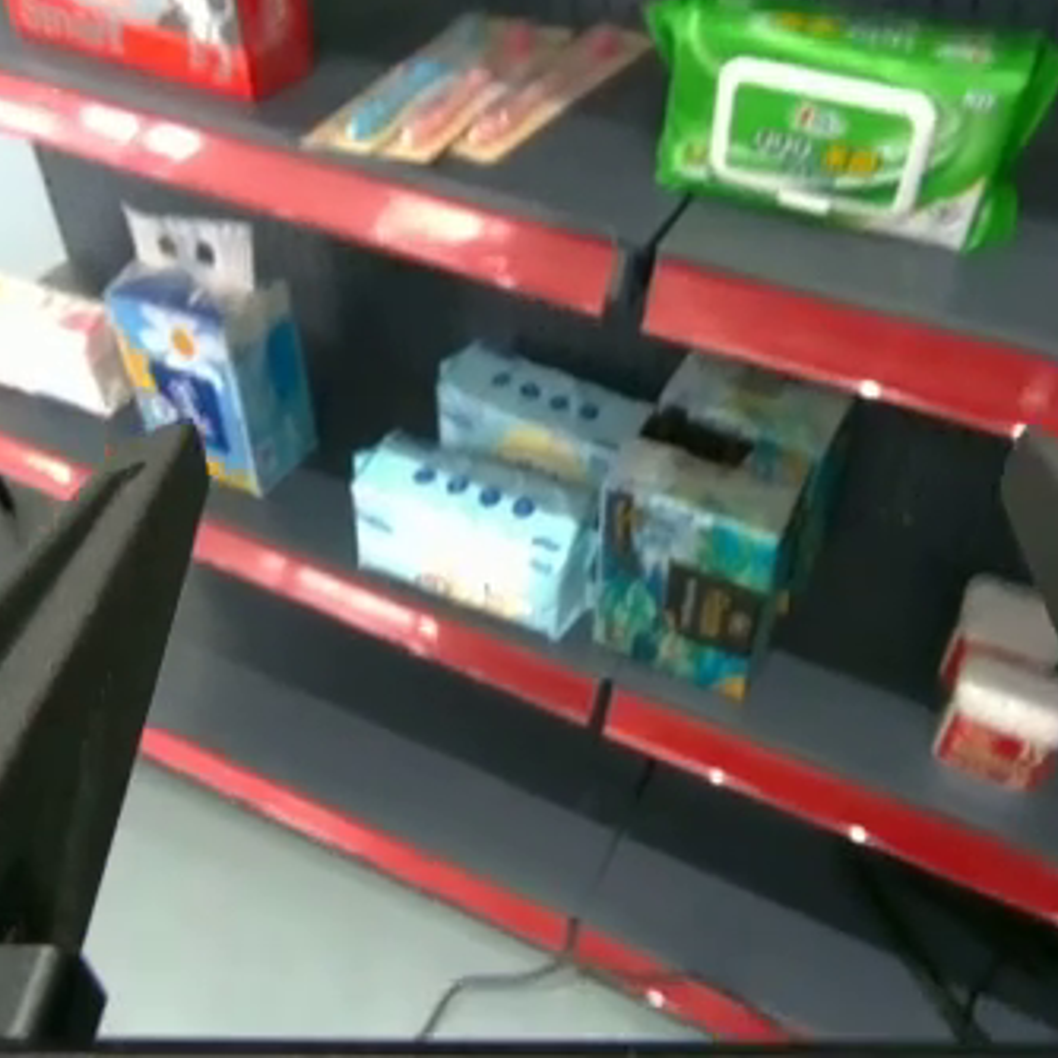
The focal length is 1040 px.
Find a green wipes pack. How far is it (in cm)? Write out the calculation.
Location: (856, 121)
Edge pixels: (670, 92), (1024, 145)
Apparent span = √((1024 - 670)² + (145 - 92)²) = 358 px
Actual span ≈ 18.8 cm
Distance from the camera = focal length × actual span / apparent span = 1040 × 18.8 / 358 = 54.6 cm
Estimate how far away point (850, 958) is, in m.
1.053
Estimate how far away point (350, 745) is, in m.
1.189
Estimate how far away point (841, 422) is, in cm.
79.3
